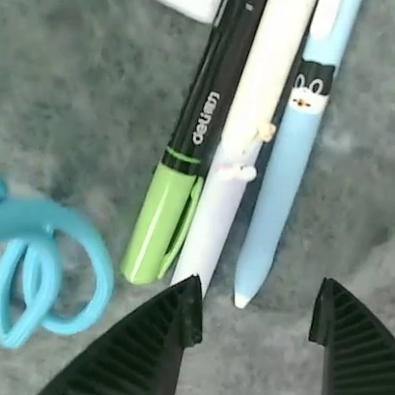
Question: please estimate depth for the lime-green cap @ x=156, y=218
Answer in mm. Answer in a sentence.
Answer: The z-distance from the camera to the lime-green cap @ x=156, y=218 is 133 millimetres.

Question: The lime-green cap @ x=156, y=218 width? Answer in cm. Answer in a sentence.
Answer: The span of the lime-green cap @ x=156, y=218 from edge to edge is 1.5 centimetres.

